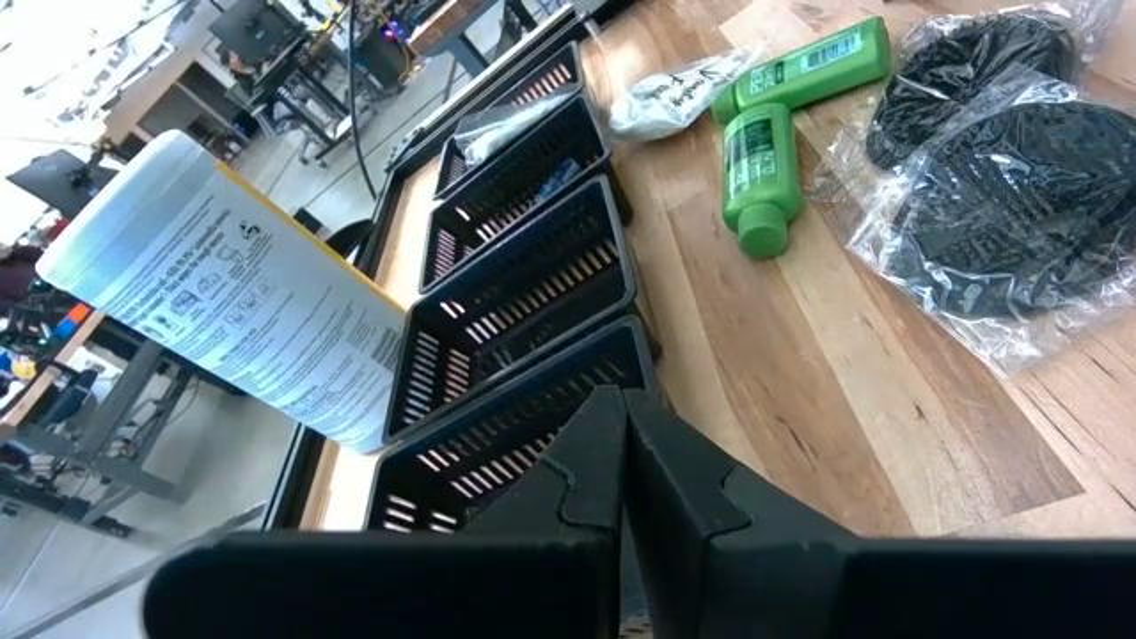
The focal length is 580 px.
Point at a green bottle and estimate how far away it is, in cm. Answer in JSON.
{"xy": [845, 61], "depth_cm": 30.5}
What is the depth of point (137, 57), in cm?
447.8
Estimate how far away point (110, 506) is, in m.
3.083
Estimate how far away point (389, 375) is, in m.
0.380
